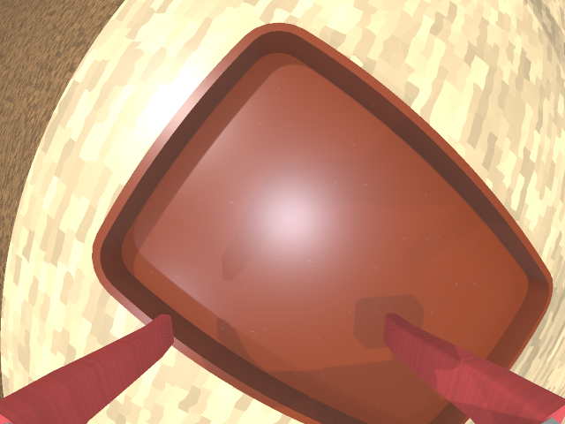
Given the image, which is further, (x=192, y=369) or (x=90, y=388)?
(x=192, y=369)

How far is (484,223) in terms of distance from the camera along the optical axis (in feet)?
0.587

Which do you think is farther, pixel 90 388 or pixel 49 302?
pixel 49 302

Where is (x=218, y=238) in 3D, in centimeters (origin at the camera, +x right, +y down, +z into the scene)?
(-4.0, 1.7, 17.3)

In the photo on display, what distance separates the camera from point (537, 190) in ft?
0.603

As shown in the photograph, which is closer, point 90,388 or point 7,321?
point 90,388

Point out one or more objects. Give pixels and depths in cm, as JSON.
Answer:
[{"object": "tray", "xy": [317, 238], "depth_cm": 17.5}]

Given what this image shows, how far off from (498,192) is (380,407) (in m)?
0.202

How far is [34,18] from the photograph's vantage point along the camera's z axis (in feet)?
3.299

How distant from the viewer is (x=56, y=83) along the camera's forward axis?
1.035 metres

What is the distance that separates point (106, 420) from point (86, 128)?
0.870ft

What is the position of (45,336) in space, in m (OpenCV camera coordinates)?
(-0.218, 0.114, 0.173)

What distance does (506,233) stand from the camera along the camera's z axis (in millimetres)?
163

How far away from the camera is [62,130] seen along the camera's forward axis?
0.557 feet

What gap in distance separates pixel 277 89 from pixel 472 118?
156 millimetres

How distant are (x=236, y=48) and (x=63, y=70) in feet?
5.242

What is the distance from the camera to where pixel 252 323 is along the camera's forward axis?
0.175 meters

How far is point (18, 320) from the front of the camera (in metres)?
0.172
